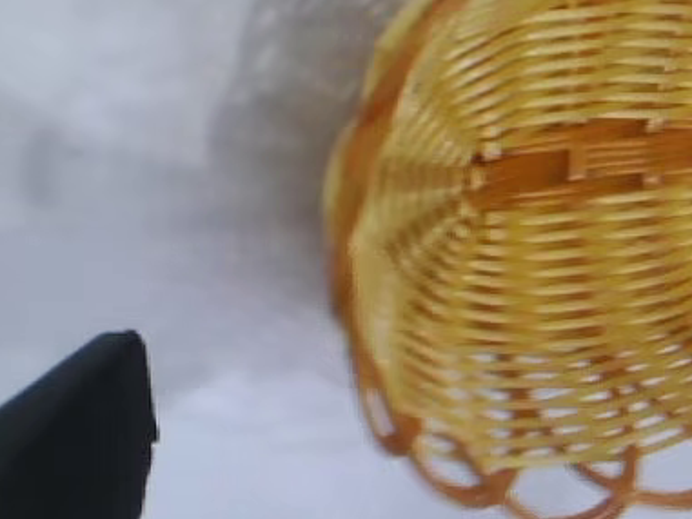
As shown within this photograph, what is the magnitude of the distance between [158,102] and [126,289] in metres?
0.04

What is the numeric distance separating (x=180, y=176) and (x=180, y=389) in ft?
0.15

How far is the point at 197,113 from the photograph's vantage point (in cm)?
19.4

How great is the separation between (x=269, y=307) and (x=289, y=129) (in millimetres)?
41

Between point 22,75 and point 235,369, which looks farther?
point 235,369

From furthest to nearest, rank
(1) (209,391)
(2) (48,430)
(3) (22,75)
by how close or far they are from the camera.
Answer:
1. (1) (209,391)
2. (3) (22,75)
3. (2) (48,430)

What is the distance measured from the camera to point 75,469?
0.323 feet

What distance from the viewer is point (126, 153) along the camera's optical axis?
0.626ft

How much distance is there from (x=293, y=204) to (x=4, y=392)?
6.8 centimetres

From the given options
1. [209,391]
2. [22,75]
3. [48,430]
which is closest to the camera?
[48,430]

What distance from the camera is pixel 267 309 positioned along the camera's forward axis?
21.4 cm

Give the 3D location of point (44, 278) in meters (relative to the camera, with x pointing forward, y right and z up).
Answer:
(0.192, -0.058, -0.003)

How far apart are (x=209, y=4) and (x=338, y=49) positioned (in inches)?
1.12

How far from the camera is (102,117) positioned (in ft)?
0.61

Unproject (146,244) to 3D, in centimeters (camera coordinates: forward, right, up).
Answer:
(19.8, -4.1, 0.3)

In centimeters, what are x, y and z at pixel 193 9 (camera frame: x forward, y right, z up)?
(18.7, -3.0, 4.9)

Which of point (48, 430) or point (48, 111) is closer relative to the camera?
point (48, 430)

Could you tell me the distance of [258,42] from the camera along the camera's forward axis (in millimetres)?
194

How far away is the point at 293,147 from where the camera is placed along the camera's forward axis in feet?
0.67

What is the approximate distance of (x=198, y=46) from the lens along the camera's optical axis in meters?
0.19

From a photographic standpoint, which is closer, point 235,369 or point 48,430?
point 48,430

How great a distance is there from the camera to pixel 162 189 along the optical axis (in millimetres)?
196
